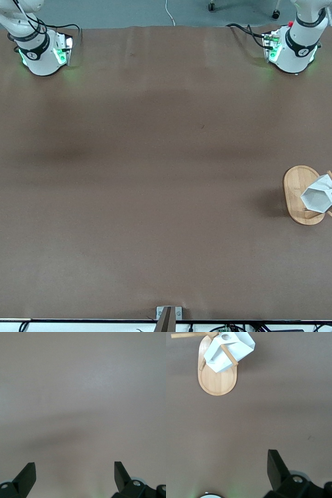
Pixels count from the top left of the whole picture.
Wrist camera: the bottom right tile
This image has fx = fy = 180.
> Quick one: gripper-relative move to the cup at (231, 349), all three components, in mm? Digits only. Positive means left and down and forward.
[-22, -135, 233]
